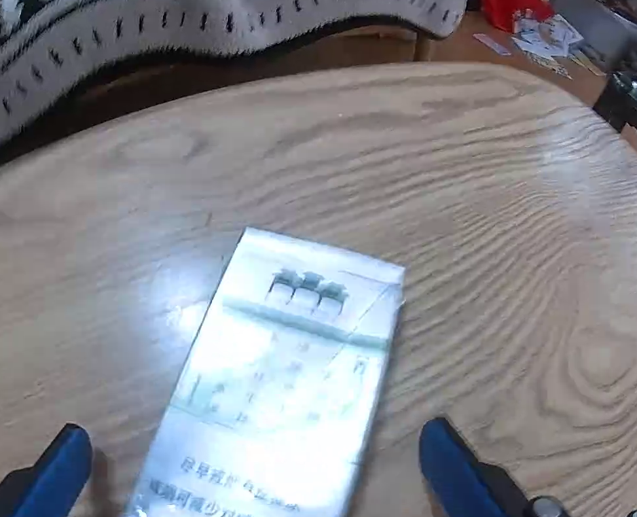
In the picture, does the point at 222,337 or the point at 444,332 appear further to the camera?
the point at 444,332

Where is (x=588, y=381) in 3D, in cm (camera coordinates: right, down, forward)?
(11.4, 4.5, 13.4)

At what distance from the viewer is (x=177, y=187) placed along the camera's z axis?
16.7cm

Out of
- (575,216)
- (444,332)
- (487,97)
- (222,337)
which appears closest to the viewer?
(222,337)

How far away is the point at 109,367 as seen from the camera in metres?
0.12

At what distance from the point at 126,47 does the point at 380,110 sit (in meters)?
0.44

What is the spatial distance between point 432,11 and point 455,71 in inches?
20.56

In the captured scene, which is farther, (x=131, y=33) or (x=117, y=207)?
(x=131, y=33)

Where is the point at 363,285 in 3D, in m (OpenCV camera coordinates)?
(0.015, 0.008, 0.132)

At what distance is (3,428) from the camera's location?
101 mm

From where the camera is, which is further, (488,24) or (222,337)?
(488,24)

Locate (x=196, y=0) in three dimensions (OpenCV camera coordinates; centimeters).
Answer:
(-14.4, -35.5, 44.4)

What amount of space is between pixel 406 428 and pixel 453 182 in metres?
0.12

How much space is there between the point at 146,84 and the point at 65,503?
0.57 metres

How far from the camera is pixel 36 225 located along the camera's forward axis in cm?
15.1

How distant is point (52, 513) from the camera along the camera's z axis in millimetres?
66

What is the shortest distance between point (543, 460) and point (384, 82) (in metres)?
0.21

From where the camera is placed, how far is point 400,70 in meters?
0.24

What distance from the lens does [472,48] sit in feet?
4.36

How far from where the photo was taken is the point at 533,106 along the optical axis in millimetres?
242

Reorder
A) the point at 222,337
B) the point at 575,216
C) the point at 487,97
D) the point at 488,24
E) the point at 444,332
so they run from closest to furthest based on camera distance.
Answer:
the point at 222,337 → the point at 444,332 → the point at 575,216 → the point at 487,97 → the point at 488,24

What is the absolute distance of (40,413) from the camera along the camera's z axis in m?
0.11

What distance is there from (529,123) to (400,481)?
228 mm
